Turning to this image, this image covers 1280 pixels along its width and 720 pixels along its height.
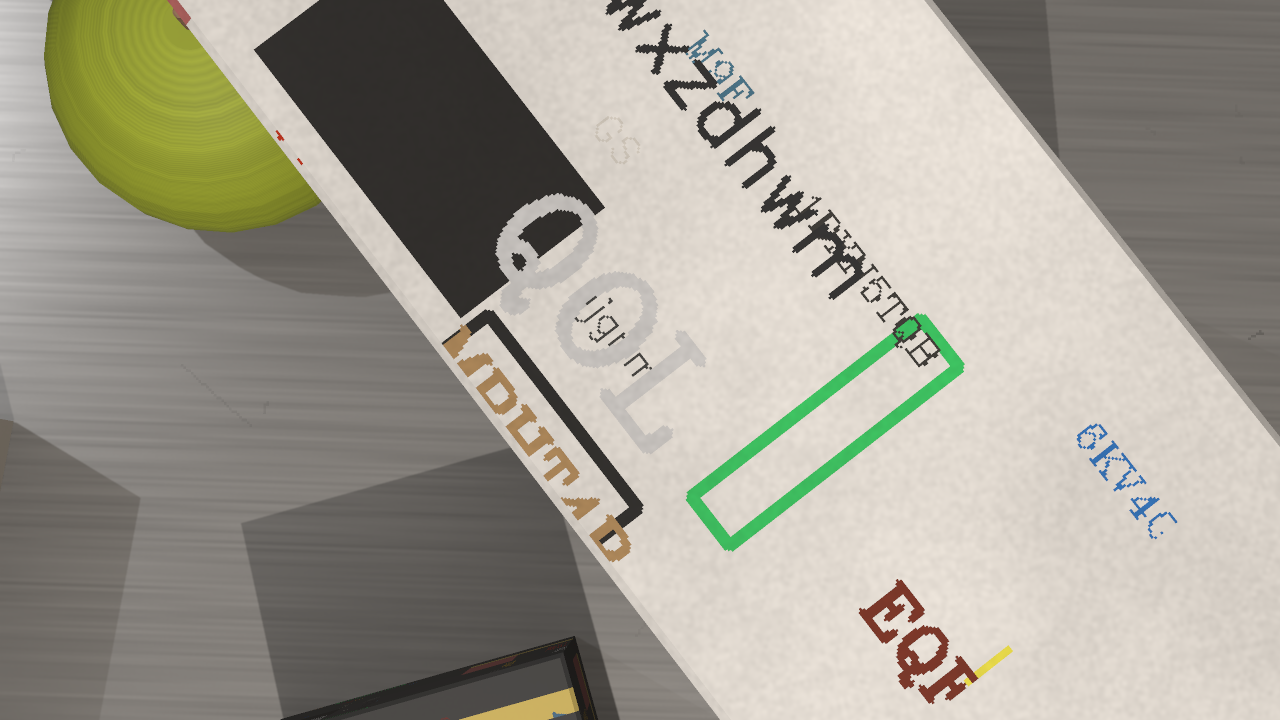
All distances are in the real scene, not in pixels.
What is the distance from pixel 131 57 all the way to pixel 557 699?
0.15 m

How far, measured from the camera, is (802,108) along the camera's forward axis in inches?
8.28

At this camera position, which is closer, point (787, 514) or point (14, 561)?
point (787, 514)

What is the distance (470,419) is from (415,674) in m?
0.06

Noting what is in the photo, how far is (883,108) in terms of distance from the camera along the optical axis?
0.690 feet

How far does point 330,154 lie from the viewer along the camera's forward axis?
210 mm

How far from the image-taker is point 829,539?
207 millimetres

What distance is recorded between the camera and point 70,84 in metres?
0.45

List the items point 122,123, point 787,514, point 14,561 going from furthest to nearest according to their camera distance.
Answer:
point 14,561 > point 122,123 > point 787,514

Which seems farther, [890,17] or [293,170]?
[293,170]

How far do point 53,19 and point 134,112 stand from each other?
3.0 cm

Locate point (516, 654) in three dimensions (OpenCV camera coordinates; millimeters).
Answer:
(-26, 62, 476)

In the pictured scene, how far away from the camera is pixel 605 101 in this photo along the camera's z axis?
0.691 feet

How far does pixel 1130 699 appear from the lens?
0.21 meters

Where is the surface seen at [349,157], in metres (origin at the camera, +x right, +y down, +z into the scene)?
(-0.027, -0.019, 0.210)

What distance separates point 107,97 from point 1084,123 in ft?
0.69

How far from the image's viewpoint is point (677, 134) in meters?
0.21

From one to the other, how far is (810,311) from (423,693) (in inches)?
8.94

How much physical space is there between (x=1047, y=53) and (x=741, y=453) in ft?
1.03

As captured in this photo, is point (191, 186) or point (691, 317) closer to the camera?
point (691, 317)

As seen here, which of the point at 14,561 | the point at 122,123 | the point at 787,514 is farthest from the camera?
the point at 14,561

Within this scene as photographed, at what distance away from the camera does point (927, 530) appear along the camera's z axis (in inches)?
8.16

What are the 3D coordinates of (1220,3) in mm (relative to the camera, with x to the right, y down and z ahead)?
(129, -79, 502)
